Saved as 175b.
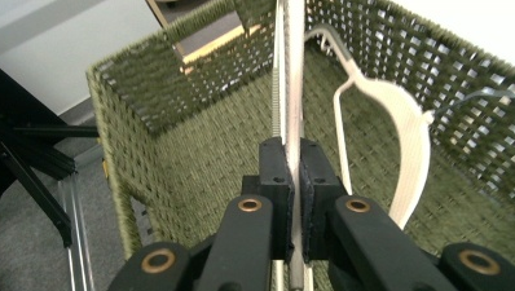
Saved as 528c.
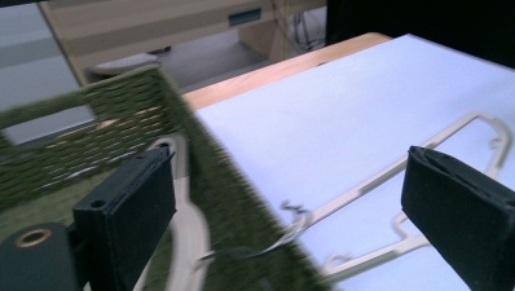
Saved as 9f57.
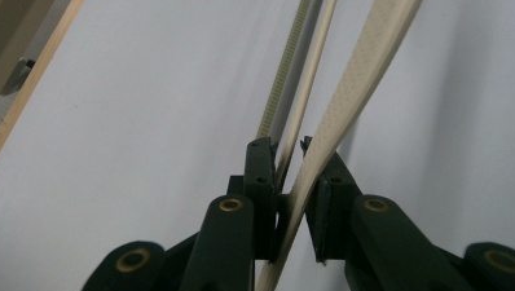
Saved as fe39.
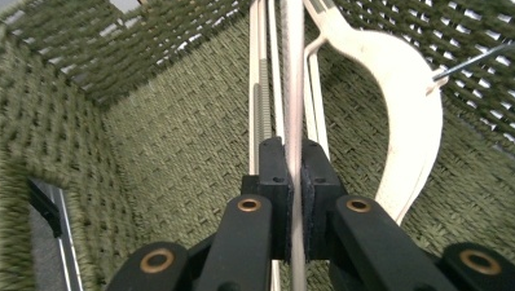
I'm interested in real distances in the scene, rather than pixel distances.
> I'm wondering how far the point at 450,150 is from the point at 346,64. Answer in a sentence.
That's roughly 109 millimeters.
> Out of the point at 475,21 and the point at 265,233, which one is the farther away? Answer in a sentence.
That would be the point at 475,21.
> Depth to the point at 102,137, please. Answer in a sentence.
Its depth is about 270 millimeters.
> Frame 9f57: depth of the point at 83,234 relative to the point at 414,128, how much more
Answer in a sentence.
The point at 83,234 is 74 millimeters farther back.
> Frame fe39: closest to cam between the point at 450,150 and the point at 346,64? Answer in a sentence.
The point at 450,150 is the nearer one.
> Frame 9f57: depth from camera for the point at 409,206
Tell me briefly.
126 millimeters, roughly.
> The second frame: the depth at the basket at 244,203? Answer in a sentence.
It's about 216 millimeters away.
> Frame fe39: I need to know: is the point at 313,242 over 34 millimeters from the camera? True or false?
true
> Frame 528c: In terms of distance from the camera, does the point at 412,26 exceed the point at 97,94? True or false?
true
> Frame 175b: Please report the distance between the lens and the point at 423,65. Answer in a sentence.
It's 224 millimeters away.
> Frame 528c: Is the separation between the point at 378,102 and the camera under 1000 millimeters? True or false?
true
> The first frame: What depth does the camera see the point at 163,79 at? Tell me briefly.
Estimated at 319 millimeters.
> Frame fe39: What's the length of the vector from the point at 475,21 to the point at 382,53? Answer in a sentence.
That's roughly 49 millimeters.
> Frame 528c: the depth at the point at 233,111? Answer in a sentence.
It's about 467 millimeters away.
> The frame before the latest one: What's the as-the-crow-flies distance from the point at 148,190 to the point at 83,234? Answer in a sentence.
I get 66 millimeters.
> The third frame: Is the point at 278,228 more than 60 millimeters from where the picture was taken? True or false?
true
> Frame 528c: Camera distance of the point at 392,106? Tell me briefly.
About 464 millimeters from the camera.
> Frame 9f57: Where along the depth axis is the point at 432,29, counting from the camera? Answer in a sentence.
It's 149 millimeters away.
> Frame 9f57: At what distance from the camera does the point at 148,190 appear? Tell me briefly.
Depth: 197 millimeters.
